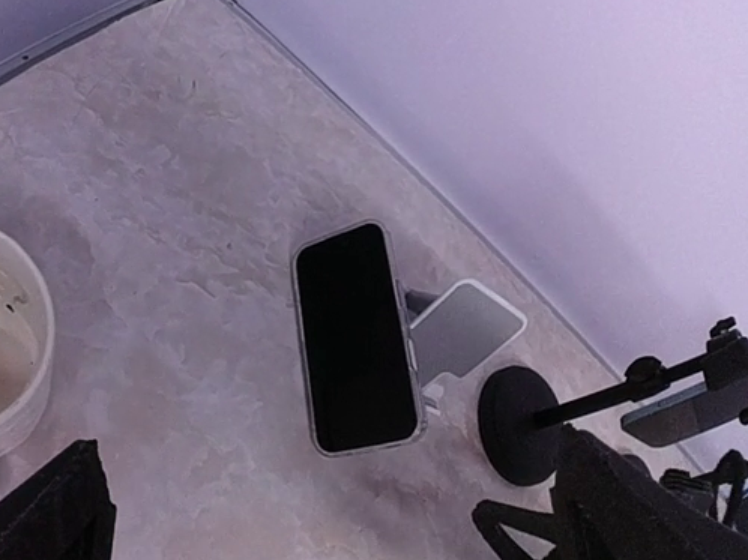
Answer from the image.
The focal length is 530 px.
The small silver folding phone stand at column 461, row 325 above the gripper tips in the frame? Yes
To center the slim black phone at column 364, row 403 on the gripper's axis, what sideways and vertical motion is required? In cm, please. 2.4 cm right / 15.5 cm down
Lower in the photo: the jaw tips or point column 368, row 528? Point column 368, row 528
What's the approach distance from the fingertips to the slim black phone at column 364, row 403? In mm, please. Approximately 164 mm
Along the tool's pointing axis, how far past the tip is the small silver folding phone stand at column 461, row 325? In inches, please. Approximately 7.7 in
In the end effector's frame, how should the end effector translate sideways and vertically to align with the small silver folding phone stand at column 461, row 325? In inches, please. 3.4 in right / 4.8 in down
